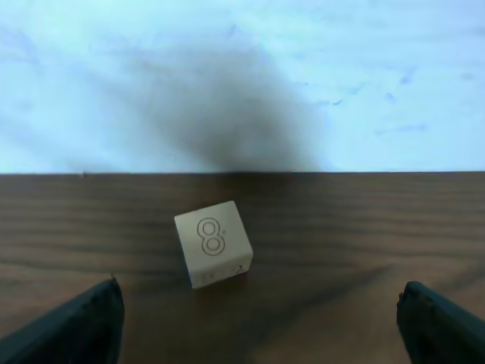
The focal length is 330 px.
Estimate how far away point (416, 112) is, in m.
0.179
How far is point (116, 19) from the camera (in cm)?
12.3
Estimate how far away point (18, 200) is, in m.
0.187
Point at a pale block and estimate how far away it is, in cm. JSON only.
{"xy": [217, 252], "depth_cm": 15.2}
